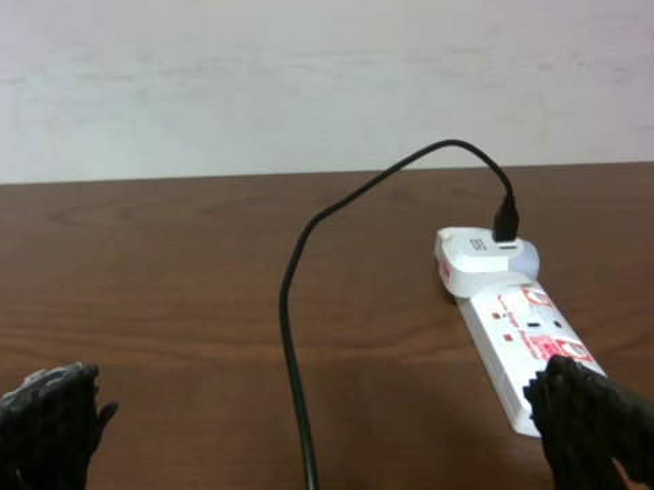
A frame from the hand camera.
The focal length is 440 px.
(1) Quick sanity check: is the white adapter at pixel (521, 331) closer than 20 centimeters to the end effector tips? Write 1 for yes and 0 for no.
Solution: 0
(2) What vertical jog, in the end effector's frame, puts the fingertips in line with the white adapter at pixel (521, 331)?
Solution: down 10.7 centimeters
